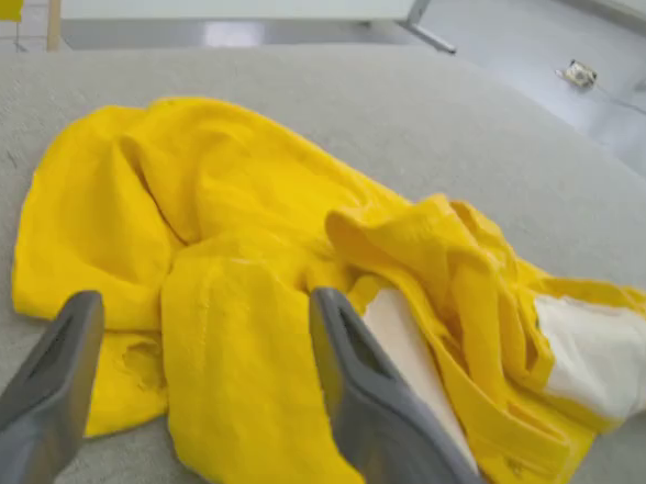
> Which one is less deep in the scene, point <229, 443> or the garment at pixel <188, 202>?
Point <229, 443>
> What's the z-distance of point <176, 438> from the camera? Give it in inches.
6.4 inches
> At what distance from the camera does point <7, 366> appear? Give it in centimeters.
16.1 centimeters
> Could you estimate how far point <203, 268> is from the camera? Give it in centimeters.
18.4 centimeters
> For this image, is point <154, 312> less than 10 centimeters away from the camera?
No
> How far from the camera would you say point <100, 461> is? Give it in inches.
6.1 inches
